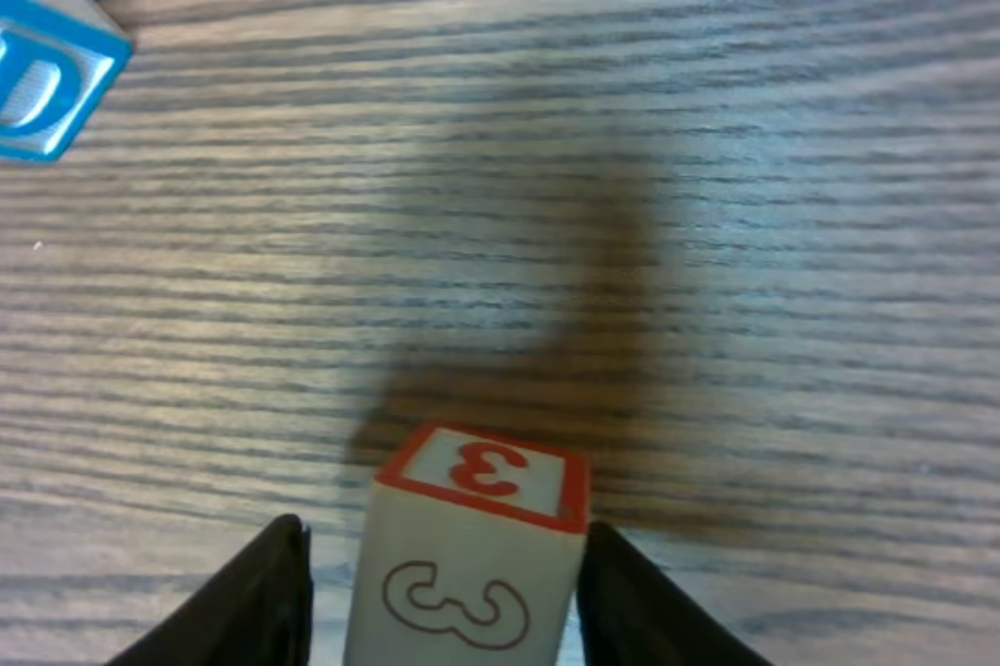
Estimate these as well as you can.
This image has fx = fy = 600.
The cube at pixel column 473, row 542, left or right of the fingertips, and how much? Roughly is fine. -> 2mm right, roughly.
The cube at pixel column 473, row 542: how far above or below the gripper axis, as the wrist camera sees it? Roughly is fine. -> Estimate: 12mm up.
